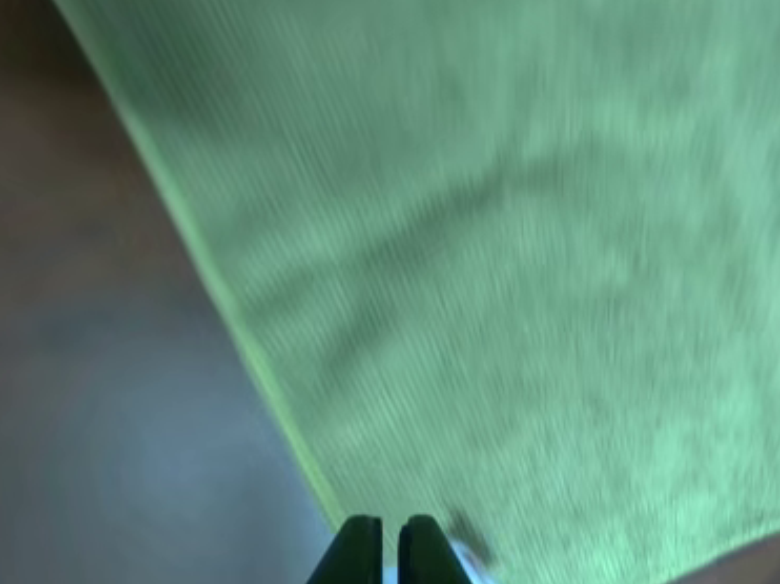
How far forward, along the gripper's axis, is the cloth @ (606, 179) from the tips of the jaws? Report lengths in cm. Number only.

11.2

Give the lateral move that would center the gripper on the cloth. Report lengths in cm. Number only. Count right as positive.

6.1

